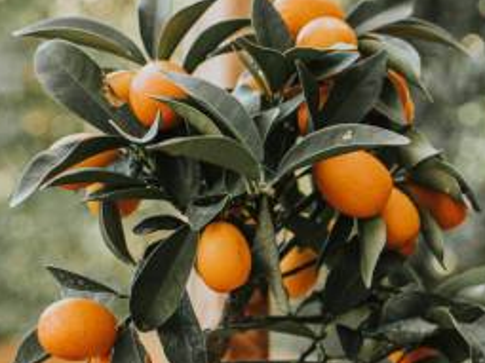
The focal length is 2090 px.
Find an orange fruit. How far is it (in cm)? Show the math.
Location: (77, 329)
Endpoints: (38, 327), (115, 329)
Size in pixels = √((115 − 38)² + (329 − 327)²) = 77 px
Actual size ≈ 4.0 cm
Depth = focal length × actual size / size in pixels = 2090 × 4.0 / 77 = 108.6 cm
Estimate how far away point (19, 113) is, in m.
1.38
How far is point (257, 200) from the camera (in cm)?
113.5
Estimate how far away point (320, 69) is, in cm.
114.3
